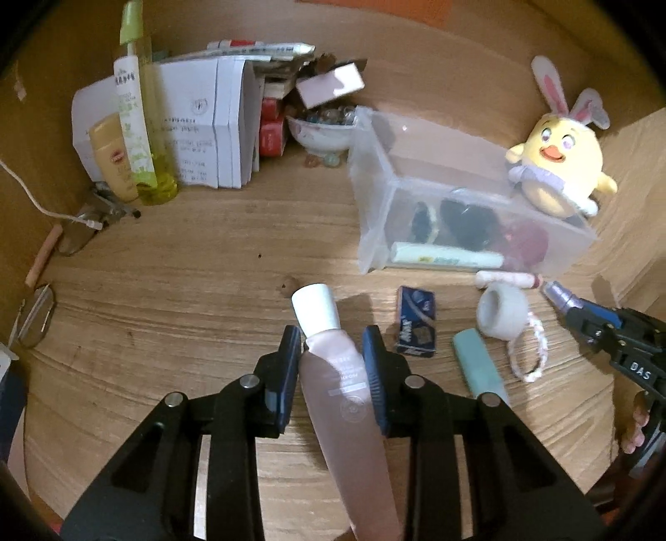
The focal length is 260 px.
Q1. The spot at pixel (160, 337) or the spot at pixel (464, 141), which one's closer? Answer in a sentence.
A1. The spot at pixel (160, 337) is closest.

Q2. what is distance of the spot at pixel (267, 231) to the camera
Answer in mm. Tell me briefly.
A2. Maybe 205 mm.

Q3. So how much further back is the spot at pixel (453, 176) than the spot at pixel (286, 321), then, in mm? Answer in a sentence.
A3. I'd say 134 mm.

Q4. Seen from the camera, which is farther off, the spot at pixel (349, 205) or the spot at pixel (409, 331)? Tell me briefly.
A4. Farther: the spot at pixel (349, 205)

